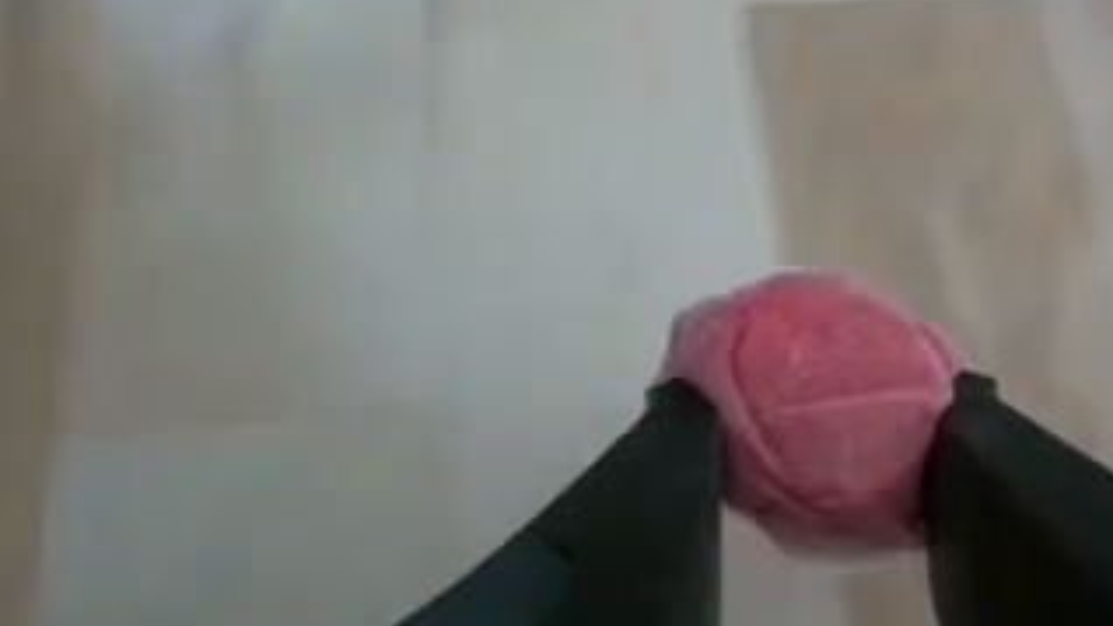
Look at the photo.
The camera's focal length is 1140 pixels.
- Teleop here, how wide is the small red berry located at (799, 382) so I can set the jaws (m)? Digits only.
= 0.025
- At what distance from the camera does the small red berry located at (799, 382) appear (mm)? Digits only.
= 101
